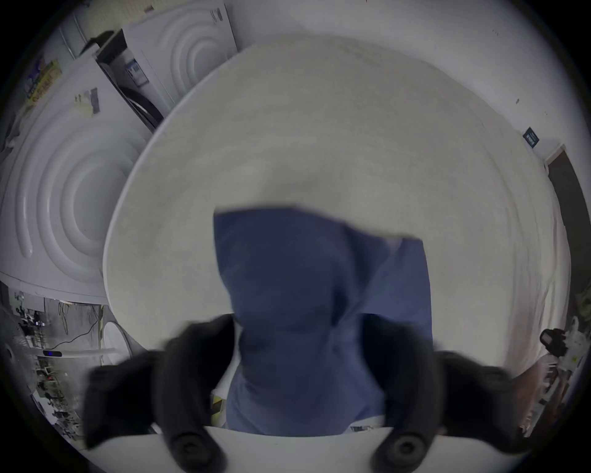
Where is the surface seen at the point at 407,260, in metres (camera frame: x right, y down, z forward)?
(0.126, 0.026, 0.172)

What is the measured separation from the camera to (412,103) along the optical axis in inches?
9.44

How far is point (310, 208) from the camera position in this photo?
0.198 meters

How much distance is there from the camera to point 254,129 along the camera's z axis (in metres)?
0.236

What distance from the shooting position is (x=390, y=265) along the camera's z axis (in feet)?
0.559

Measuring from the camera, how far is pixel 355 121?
0.227m

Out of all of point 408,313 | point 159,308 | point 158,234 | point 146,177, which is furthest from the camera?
point 146,177

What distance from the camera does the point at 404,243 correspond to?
6.97 inches

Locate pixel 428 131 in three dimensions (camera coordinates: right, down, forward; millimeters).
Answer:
(240, -192, 219)

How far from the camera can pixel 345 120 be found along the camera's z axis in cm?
22.9

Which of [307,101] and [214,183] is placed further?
[307,101]

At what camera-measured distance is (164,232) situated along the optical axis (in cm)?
20.9

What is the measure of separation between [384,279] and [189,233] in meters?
0.242

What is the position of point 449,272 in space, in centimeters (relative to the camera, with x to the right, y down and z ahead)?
(19.6, 4.5, 16.5)

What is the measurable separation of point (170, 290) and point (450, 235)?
0.382 metres

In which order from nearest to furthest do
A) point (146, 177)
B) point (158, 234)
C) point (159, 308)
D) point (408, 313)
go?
point (408, 313) → point (159, 308) → point (158, 234) → point (146, 177)

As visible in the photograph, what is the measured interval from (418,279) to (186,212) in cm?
30.6

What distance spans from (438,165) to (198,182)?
1.207ft

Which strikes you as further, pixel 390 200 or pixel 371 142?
pixel 371 142

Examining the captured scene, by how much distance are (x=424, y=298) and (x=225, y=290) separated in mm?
232

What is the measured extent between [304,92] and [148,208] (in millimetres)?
346

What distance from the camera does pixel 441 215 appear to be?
0.602 ft
